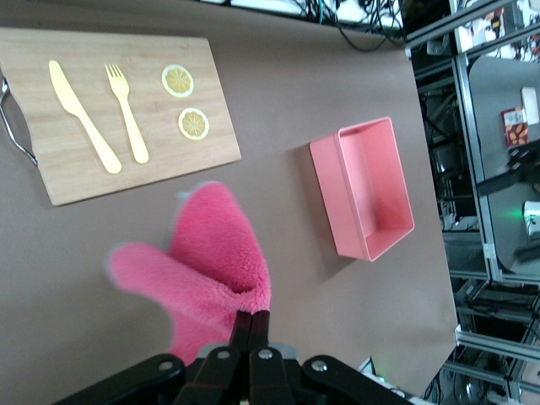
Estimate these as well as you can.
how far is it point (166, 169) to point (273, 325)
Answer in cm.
around 39.2 cm
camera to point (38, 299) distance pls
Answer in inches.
around 17.3 in
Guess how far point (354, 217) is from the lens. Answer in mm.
around 777 mm
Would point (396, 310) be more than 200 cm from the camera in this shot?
no
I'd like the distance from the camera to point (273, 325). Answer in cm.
around 69.7 cm
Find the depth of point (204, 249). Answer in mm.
around 184 mm
